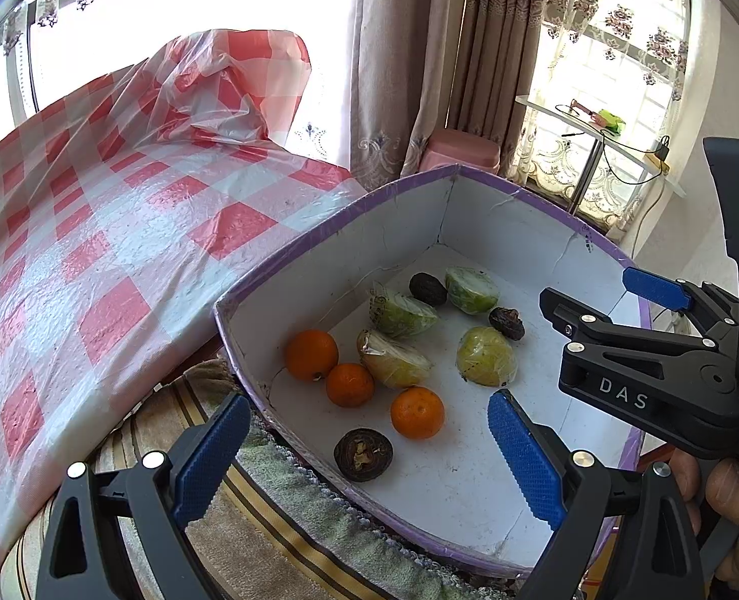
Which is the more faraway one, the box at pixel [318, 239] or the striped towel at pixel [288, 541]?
the box

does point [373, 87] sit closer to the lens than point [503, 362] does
no

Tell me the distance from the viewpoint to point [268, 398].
9.5 in

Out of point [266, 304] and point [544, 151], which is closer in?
point [266, 304]

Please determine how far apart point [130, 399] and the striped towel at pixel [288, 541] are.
4.5 in

